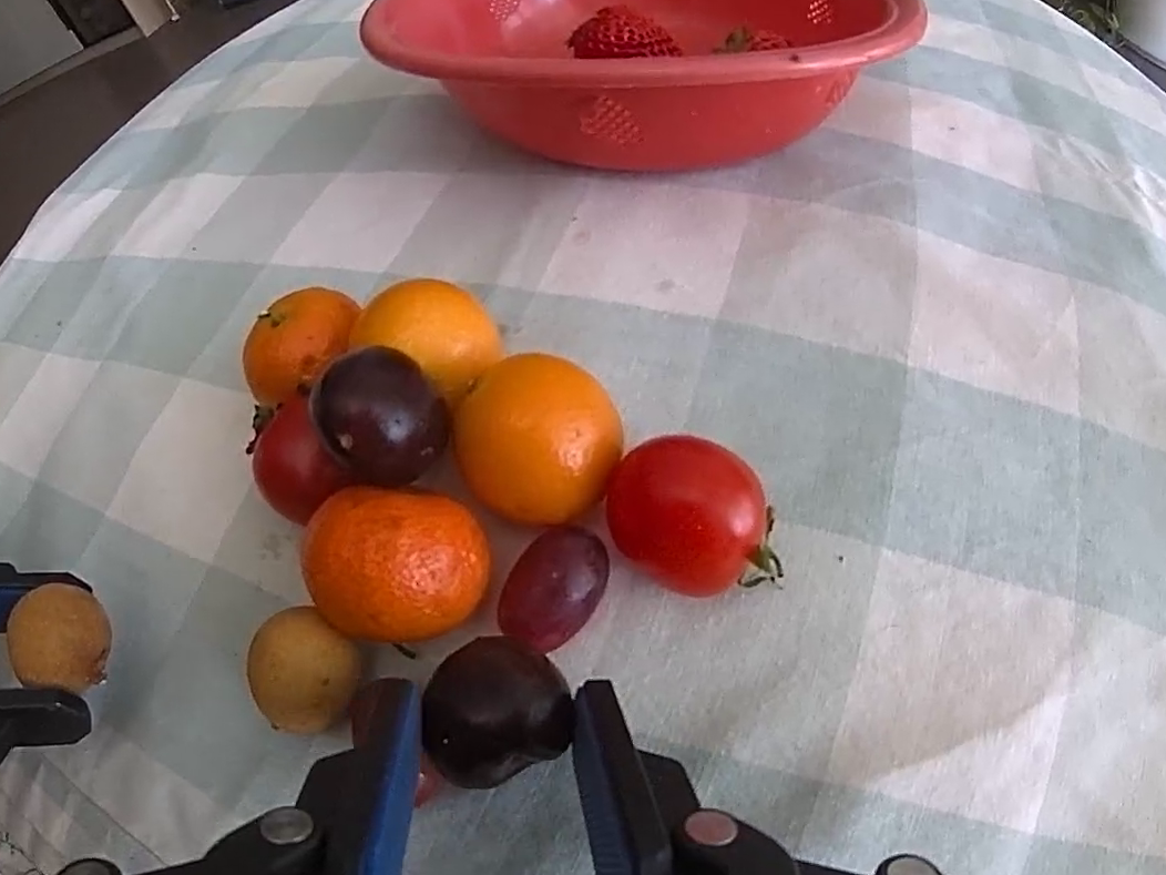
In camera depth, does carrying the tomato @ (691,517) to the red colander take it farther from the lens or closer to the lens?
farther
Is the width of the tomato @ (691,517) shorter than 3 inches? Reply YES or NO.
YES.
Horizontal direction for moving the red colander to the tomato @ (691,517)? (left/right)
right
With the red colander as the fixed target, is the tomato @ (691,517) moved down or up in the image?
up
